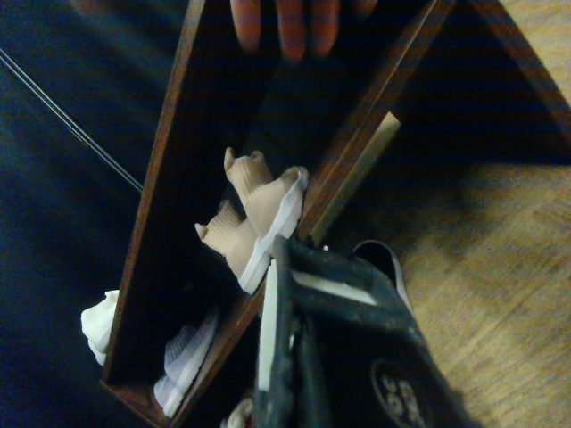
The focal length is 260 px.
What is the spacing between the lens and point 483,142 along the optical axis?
0.222 meters

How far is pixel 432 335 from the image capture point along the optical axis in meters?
0.174

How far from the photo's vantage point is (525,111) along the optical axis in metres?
0.155

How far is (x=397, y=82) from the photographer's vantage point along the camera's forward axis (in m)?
0.147

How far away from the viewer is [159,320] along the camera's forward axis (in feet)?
1.256

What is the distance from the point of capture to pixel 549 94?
0.136 meters

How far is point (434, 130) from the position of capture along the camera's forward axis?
0.287 m

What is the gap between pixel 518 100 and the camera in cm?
15.2

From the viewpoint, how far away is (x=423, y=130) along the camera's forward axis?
0.310 m
